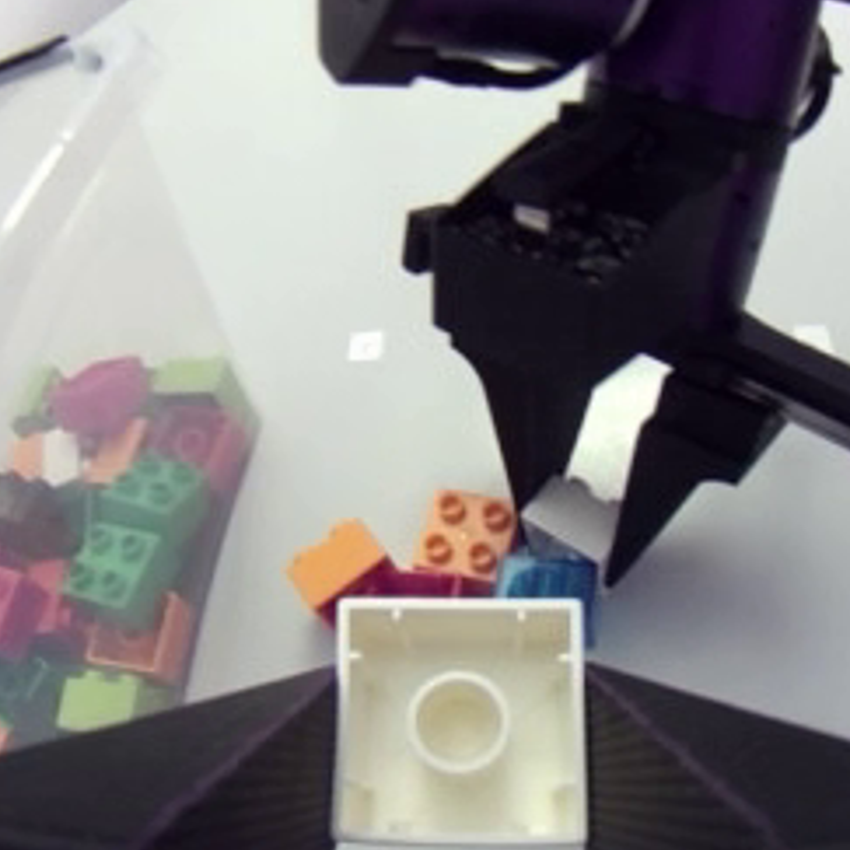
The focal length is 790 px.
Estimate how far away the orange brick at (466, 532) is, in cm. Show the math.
Real size ≈ 3.0 cm
Edges: (457, 574), (476, 493)
Apparent size = √((476 − 457)² + (574 − 493)²) = 83 px
Depth = focal length × real size ÷ apparent size = 790 × 3.0 ÷ 83 = 28.6 cm
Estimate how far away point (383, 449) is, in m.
0.32
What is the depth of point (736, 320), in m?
0.20
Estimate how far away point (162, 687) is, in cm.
26.3
